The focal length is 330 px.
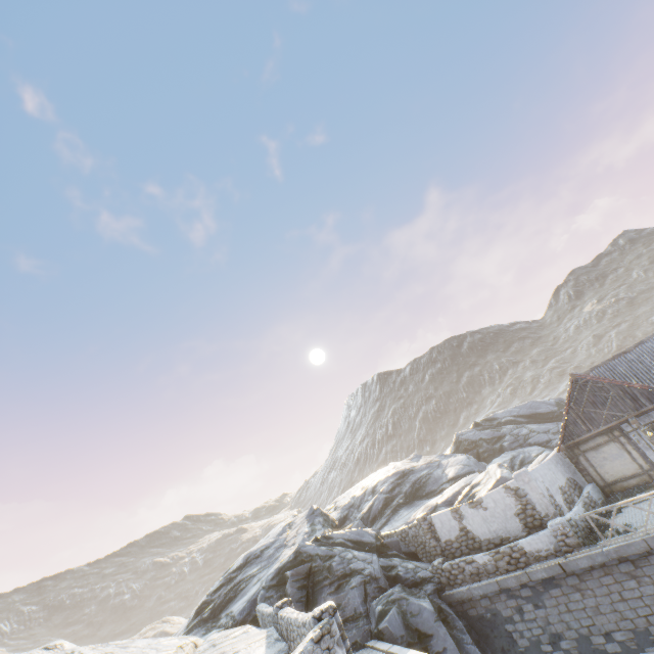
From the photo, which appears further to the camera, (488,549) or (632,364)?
(632,364)

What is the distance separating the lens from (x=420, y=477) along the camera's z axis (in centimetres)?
2977

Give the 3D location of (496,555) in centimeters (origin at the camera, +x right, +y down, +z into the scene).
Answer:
(775, 1047, 1499)

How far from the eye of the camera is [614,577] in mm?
12188

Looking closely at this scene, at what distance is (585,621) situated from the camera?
491 inches

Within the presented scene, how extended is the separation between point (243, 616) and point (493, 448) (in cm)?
2745

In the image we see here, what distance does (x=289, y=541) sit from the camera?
23594 mm

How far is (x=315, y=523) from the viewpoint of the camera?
24.8m

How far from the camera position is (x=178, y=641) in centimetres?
1750

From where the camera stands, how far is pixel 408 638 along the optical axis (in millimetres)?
14039

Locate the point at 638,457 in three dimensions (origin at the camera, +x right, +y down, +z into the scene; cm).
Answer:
(1560, 653, 1639)

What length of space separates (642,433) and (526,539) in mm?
8319

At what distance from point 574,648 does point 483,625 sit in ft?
11.4

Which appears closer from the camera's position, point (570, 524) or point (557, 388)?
point (570, 524)

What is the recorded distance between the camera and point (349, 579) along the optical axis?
16.5 m

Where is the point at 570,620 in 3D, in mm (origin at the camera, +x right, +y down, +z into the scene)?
(9497, 11448, 12742)

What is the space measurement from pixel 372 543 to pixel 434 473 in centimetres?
1334

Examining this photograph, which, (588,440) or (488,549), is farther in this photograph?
(588,440)

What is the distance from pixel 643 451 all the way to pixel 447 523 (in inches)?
407

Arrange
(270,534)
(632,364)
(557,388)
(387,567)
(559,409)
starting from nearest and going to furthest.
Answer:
1. (387,567)
2. (632,364)
3. (270,534)
4. (559,409)
5. (557,388)

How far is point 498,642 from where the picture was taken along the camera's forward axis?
14188 mm

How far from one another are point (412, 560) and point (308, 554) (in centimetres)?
594

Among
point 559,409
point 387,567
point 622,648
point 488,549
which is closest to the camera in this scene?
point 622,648
